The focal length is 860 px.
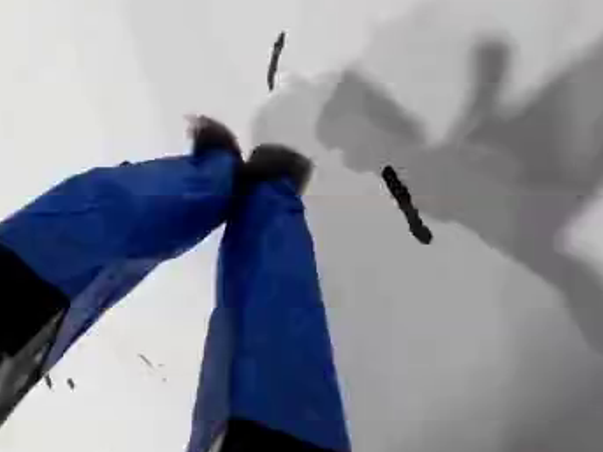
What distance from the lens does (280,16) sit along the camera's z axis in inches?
7.10

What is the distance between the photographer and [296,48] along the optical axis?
0.589 feet

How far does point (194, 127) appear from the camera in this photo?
0.199 metres

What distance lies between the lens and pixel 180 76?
19.9 centimetres

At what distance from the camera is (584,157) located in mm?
152
